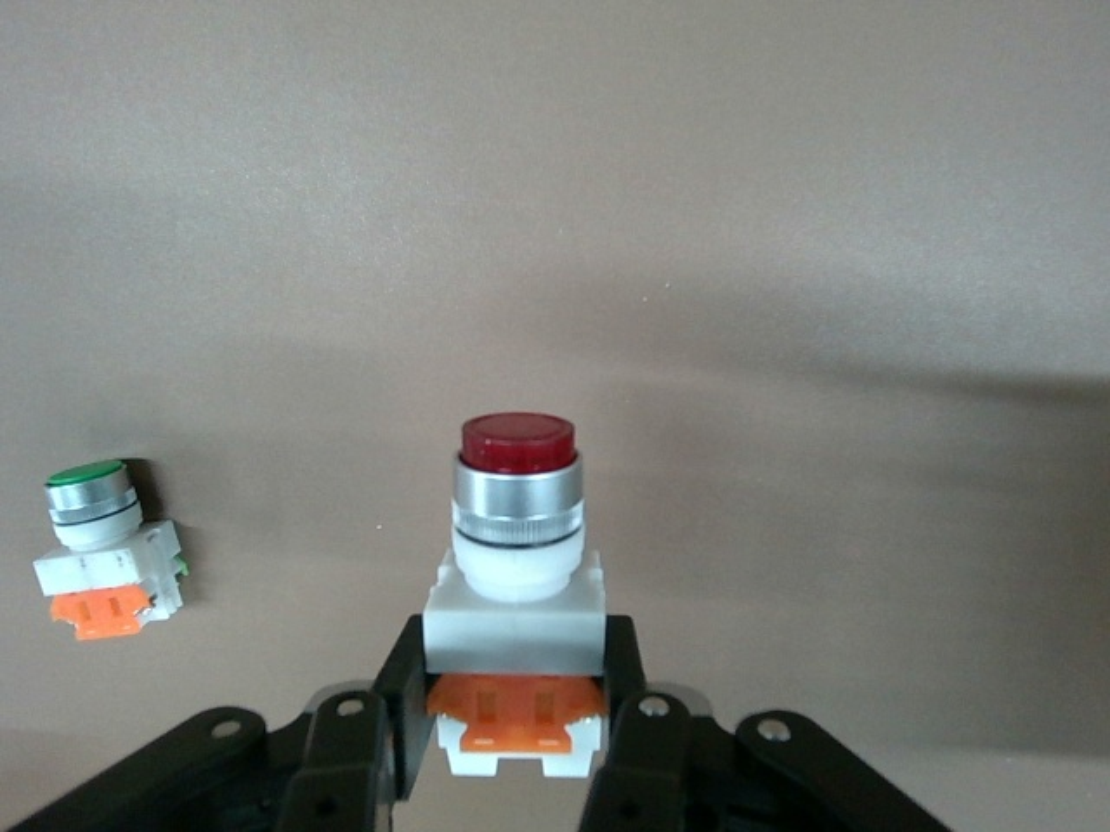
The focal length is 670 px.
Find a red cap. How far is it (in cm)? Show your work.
Position in the image: (514, 442)
Endpoints: (462, 442), (574, 442)
Size in pixels = 574 - 462 = 112 px
True size ≈ 2.3 cm
Depth = focal length × true size / size in pixels = 670 × 2.3 / 112 = 13.8 cm
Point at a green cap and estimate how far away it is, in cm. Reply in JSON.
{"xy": [87, 472], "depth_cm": 24.7}
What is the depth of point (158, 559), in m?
0.257
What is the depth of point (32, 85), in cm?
22.9
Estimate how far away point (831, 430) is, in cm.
26.5
